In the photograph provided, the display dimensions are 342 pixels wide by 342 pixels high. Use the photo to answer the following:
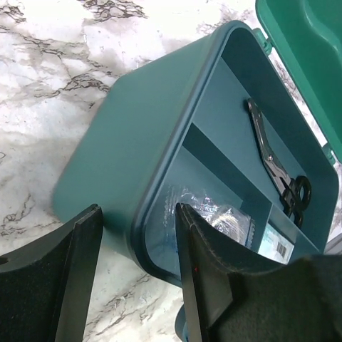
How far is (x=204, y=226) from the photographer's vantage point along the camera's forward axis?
0.357 ft

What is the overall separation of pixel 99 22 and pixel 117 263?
22.3cm

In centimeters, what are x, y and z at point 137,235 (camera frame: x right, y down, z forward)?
(-1.5, 2.9, 12.3)

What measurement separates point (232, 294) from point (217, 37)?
145 millimetres

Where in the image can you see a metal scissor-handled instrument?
(274,156)

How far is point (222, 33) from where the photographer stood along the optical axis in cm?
16.1

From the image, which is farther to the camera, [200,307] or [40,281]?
[200,307]

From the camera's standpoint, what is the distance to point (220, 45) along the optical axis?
0.158 metres

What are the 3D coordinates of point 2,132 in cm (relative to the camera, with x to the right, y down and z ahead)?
(-12.3, -2.8, 19.5)

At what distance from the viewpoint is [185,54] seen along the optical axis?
17.0 cm

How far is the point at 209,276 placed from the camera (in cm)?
7.2

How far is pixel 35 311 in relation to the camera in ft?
0.202

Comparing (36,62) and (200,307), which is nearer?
(200,307)

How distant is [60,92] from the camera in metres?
0.223

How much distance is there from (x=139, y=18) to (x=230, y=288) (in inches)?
11.13

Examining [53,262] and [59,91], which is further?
[59,91]

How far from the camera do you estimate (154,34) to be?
0.941 feet

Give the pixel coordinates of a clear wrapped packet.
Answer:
(221, 217)

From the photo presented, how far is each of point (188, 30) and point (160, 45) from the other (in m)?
0.050
